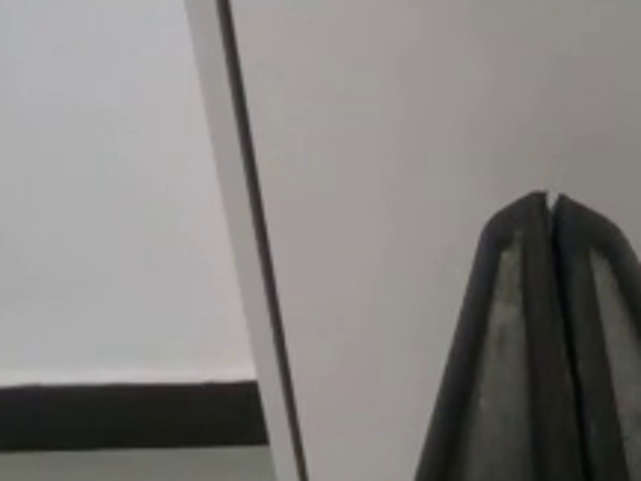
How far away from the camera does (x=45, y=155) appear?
0.643m

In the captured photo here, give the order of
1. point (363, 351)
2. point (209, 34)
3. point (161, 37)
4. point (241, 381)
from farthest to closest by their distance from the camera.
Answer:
point (241, 381) > point (161, 37) > point (363, 351) > point (209, 34)

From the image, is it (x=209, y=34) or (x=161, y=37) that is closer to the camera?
(x=209, y=34)

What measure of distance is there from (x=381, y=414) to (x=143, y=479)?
45.0 centimetres

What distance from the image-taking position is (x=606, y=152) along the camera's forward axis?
0.292 meters

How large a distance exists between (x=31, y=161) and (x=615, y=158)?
445 mm

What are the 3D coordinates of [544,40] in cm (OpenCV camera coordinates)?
(6.4, -5.7, 27.0)

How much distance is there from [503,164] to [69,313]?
1.608 ft

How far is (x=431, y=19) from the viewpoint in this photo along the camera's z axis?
268 mm

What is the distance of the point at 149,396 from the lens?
75.6 cm

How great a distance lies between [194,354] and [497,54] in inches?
19.78

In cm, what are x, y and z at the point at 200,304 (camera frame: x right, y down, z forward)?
(-8.1, 4.6, 70.9)

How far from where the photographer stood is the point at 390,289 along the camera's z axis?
328 mm

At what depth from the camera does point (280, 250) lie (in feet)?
1.045

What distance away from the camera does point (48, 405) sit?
30.29 inches

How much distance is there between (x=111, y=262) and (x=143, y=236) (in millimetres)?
35

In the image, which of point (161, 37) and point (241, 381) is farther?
point (241, 381)

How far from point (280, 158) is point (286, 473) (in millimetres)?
145

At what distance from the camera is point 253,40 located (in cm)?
27.4

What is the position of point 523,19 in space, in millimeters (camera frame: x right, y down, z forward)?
(57, -61, 267)

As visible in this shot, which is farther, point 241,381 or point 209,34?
point 241,381

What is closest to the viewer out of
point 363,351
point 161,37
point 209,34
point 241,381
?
point 209,34

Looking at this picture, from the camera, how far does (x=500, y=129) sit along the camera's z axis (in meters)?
0.289
